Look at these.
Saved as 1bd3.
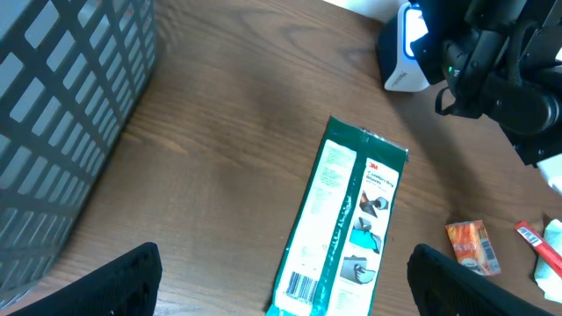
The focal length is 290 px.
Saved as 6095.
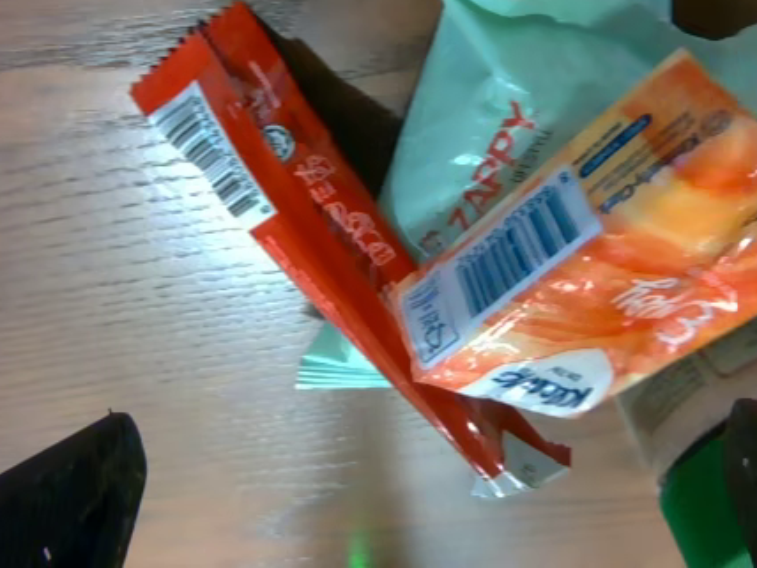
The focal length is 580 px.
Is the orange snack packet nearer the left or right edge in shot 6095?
right
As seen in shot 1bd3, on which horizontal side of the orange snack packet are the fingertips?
left
